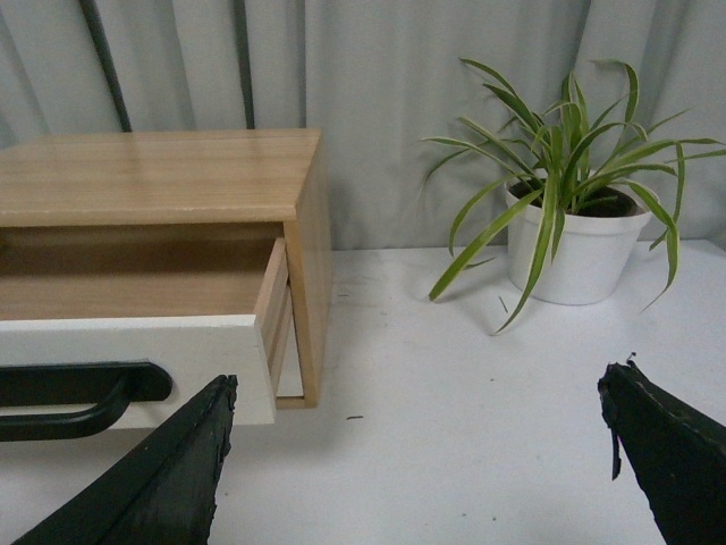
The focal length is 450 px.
1. Tell me how far into the scene the surface at (150, 365) sits, measured from the camera.
0.245 m
2. Tell me how far into the scene the surface at (428, 282) sits, measured from the camera.
0.628 m
3. Tell me how far into the scene the surface at (402, 251) sits, measured from the camera.
0.709 m
4. Tell me how far into the scene the surface at (402, 429) sits, measured from the camera.
0.414 m
5. Tell me how far into the scene the surface at (124, 479) sits, measured from the camera.
0.069 m
6. Tell me how far into the scene the surface at (439, 39) sits, measured from the camera.
0.542 m
7. Quick check: how far is the surface at (171, 392) from the surface at (150, 365)?
0.022 m
8. How much distance separates the camera from the surface at (171, 392)?
0.256 m
